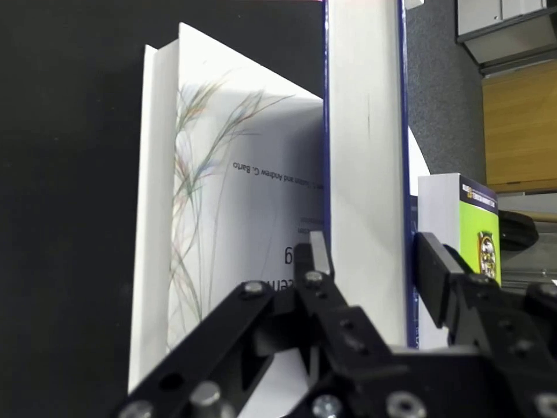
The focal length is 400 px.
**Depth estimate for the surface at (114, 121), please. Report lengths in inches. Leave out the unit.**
9.3

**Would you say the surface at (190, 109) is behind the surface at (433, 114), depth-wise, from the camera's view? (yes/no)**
No

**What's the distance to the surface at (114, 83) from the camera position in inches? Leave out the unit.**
9.3

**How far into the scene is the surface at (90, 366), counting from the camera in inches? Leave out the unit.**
8.6

